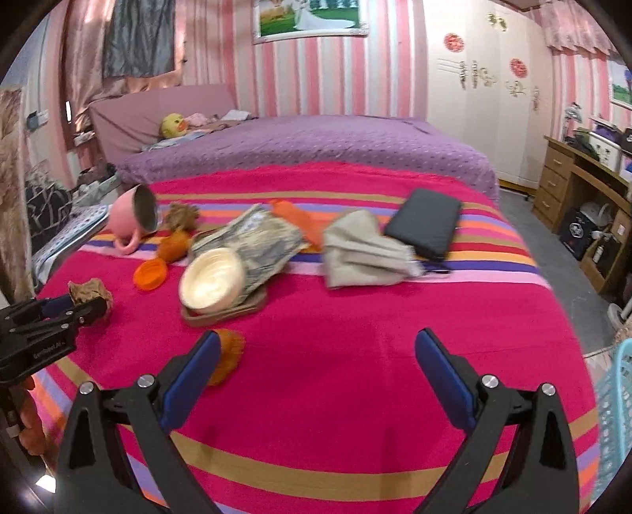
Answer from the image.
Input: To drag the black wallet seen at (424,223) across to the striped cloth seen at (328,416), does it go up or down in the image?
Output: down
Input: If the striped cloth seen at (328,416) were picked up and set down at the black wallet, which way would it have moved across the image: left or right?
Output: right
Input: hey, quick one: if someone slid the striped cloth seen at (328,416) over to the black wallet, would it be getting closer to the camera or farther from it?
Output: farther
